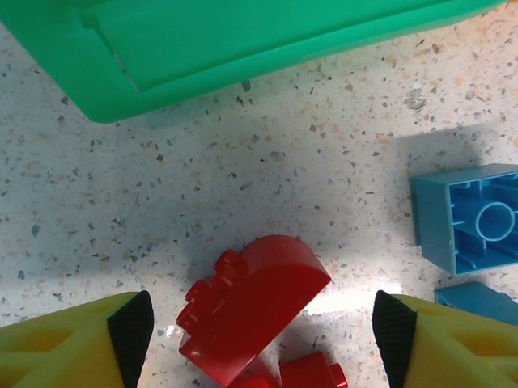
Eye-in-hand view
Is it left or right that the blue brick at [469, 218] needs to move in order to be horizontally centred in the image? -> Left.
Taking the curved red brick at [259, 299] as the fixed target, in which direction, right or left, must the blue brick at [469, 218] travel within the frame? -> Left.
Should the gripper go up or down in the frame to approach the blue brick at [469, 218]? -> Up.
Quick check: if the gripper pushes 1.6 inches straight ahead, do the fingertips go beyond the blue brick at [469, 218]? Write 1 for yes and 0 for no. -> 1
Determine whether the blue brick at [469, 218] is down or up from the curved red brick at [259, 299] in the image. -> Up.
